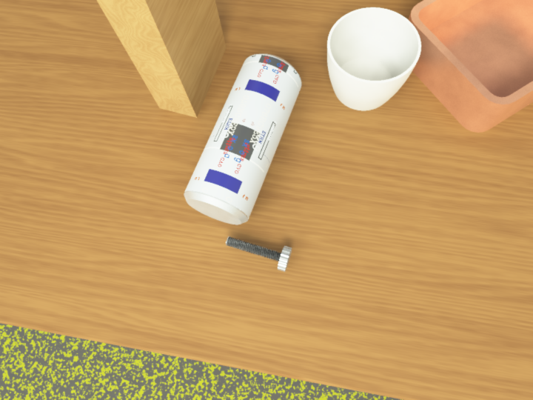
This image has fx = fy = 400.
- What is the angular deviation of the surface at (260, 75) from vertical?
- 87°
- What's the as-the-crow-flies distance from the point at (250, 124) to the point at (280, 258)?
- 10.3 centimetres
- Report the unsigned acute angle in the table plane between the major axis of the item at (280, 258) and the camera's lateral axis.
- 18°
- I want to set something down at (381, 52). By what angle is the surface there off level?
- 76°
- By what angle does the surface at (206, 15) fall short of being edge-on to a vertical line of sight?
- 0°
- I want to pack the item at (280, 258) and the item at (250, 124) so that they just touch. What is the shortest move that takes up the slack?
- 1.0 centimetres
